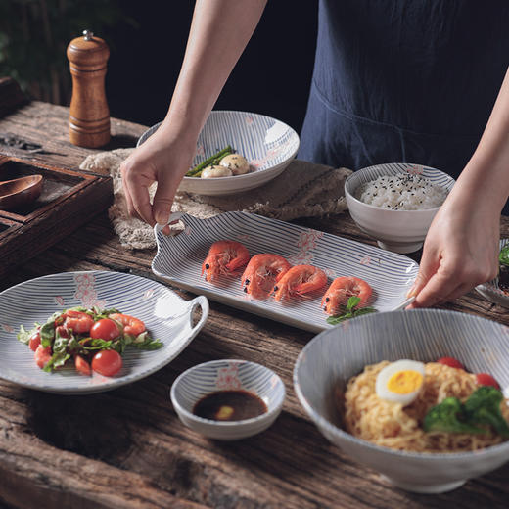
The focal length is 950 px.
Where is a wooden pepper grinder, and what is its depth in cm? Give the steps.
Pixel: (88, 91)
Opposite edges: (87, 30), (89, 147)
Size in pixels = sqrt((89 - 87)^2 + (147 - 30)^2) = 117 px
Physical size ≈ 16.0 cm
Depth = focal length * physical size / size in pixels = 950 * 16.0 / 117 = 129.9 cm
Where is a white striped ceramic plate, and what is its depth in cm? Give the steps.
Pixel: (287, 246)
Opposite edges: (158, 250), (412, 281)
Size in pixels = sqrt((412 - 158)^2 + (281 - 250)^2) = 256 px
Physical size ≈ 28.8 cm
Depth = focal length * physical size / size in pixels = 950 * 28.8 / 256 = 106.9 cm
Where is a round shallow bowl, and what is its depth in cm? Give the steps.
Pixel: (245, 141)
Opposite edges: (137, 145), (298, 141)
Size in pixels = sqrt((298 - 137)^2 + (145 - 141)^2) = 161 px
Physical size ≈ 22.0 cm
Depth = focal length * physical size / size in pixels = 950 * 22.0 / 161 = 129.8 cm
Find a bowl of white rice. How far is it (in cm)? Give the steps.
Pixel: (396, 203)
Opposite edges: (348, 208), (446, 196)
Size in pixels = sqrt((446 - 348)^2 + (208 - 196)^2) = 99 px
Physical size ≈ 11.2 cm
Depth = focal length * physical size / size in pixels = 950 * 11.2 / 99 = 107.5 cm
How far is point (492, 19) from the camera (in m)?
1.148
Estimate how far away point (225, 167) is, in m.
1.220
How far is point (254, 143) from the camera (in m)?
1.310
